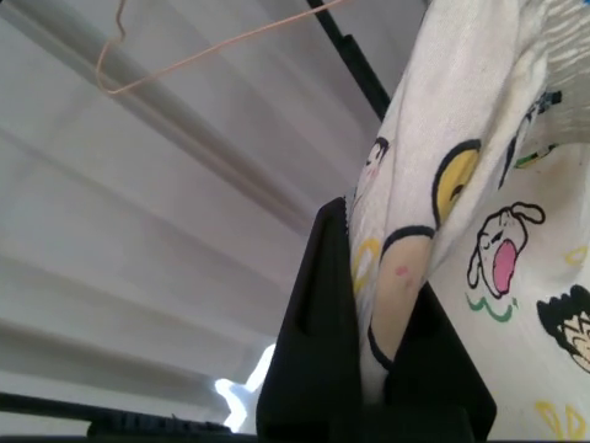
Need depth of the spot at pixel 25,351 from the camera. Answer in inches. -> 35.8
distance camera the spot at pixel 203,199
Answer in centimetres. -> 103.0
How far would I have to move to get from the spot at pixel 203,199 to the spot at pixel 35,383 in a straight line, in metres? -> 0.564
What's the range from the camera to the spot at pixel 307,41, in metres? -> 1.101
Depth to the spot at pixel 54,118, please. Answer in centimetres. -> 78.3
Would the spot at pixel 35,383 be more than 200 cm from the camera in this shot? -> No.
